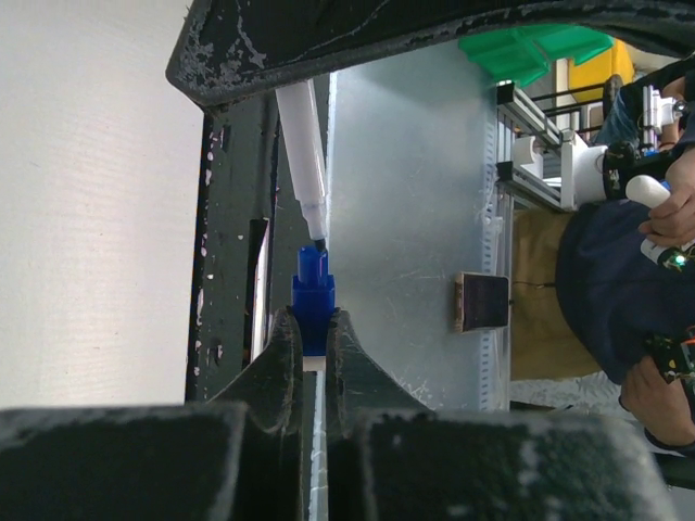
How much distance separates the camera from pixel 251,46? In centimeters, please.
9.9 cm
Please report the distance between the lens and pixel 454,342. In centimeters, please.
60.3 cm
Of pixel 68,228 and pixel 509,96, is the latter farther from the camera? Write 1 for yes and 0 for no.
1
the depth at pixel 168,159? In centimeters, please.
29.6 cm
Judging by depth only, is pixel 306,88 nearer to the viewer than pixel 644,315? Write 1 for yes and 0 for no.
1
